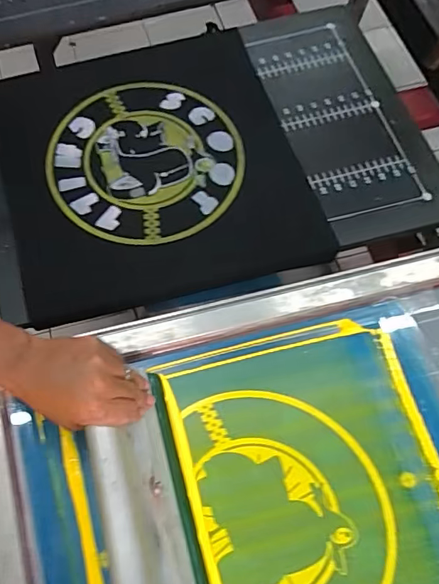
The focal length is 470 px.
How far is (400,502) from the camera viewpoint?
0.50 m

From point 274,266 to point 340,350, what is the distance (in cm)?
13.6

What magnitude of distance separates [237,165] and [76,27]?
380 mm

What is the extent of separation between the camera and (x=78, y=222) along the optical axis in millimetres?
599

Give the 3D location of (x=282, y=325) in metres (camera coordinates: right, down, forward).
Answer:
(0.063, 0.046, 0.563)

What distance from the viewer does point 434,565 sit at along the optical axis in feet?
1.56

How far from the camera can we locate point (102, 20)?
788 mm

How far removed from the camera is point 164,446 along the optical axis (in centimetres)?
46.2

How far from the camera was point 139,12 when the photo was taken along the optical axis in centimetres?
80.2

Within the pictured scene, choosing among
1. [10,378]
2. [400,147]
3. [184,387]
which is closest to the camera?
[10,378]

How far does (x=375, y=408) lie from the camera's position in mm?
538

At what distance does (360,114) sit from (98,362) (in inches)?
21.56

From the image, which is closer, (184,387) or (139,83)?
(184,387)

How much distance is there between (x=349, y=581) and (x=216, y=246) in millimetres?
395

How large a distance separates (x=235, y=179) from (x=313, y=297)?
0.656 ft

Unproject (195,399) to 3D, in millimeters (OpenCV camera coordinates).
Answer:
(-33, 125, 515)

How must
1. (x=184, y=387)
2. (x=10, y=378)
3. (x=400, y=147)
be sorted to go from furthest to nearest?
(x=400, y=147), (x=184, y=387), (x=10, y=378)

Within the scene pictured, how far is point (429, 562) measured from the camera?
476 millimetres

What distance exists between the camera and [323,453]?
0.51 meters

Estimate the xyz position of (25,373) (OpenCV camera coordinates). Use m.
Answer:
(-0.172, 0.073, 0.374)

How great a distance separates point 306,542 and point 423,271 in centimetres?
33.2

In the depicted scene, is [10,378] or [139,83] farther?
[139,83]
